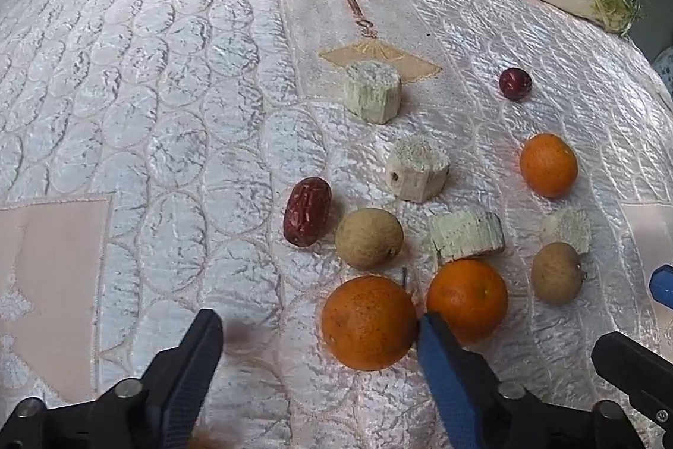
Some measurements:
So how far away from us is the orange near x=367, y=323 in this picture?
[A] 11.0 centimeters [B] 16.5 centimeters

A

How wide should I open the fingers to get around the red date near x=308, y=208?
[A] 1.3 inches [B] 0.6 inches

B

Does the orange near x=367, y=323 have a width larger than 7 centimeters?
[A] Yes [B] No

B

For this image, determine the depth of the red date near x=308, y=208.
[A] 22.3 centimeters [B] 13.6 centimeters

B

